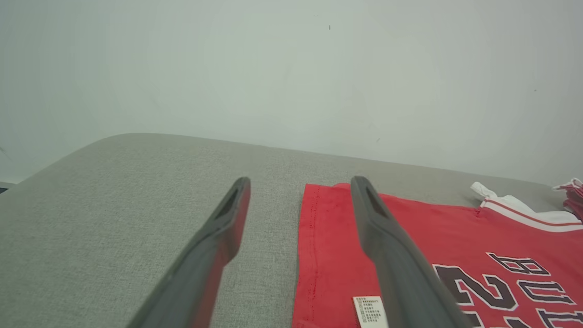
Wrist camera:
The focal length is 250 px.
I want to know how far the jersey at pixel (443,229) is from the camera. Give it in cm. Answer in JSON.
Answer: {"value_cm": 31.0}
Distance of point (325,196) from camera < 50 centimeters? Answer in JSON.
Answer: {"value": true}
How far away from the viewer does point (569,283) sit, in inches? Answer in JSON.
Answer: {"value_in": 10.1}
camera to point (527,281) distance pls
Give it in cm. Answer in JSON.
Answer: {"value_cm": 25.1}
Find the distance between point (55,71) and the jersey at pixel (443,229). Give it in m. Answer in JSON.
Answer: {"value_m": 0.879}
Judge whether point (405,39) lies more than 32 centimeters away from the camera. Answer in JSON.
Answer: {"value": true}
